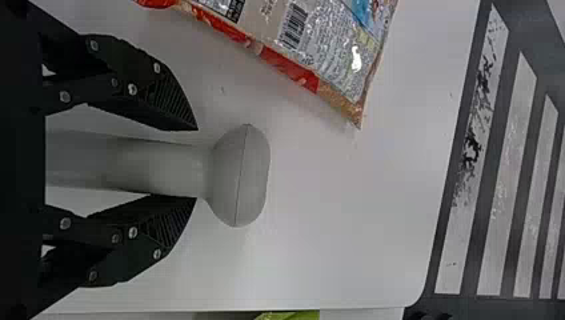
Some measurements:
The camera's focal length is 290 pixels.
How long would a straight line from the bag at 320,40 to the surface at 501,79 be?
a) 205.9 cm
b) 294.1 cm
b)
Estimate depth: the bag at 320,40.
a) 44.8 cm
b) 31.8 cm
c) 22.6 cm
c)
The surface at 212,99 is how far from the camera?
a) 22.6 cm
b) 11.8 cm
a)
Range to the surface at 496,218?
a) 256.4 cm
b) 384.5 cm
a)
